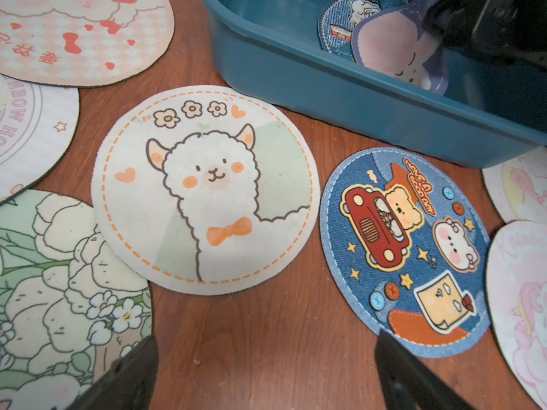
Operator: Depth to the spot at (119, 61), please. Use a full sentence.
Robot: The estimated depth of the spot at (119, 61) from the camera is 20.3 cm.
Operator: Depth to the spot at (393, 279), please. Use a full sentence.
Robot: The estimated depth of the spot at (393, 279) from the camera is 19.2 cm.
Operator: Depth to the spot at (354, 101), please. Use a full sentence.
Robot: The estimated depth of the spot at (354, 101) from the camera is 19.9 cm.
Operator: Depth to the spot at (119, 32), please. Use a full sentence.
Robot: The estimated depth of the spot at (119, 32) from the camera is 21.4 cm.
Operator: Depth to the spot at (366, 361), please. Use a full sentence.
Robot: The estimated depth of the spot at (366, 361) from the camera is 16.6 cm.
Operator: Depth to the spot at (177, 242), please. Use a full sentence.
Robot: The estimated depth of the spot at (177, 242) from the camera is 16.3 cm.
